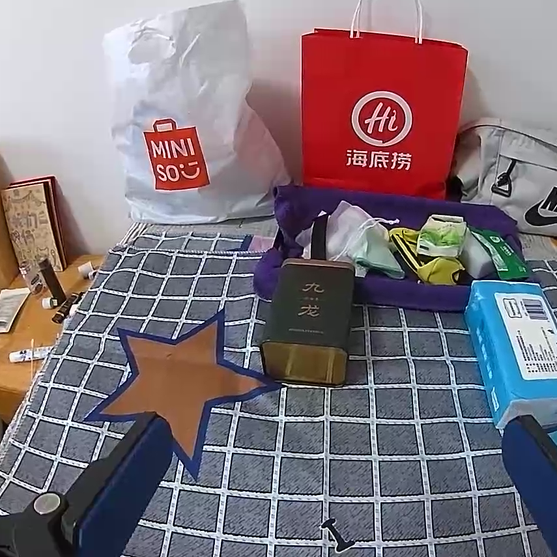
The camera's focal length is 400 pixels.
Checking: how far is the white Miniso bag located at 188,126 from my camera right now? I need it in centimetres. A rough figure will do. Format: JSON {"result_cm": 44}
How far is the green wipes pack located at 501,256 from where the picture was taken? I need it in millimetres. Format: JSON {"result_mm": 491}
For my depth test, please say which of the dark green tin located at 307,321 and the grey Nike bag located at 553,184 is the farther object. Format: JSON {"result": "grey Nike bag"}
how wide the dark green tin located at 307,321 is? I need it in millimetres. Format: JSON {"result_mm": 76}
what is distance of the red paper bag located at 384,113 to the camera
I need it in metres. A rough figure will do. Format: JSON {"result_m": 0.51}
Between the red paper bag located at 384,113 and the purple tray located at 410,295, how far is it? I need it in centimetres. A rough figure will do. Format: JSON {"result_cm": 26}
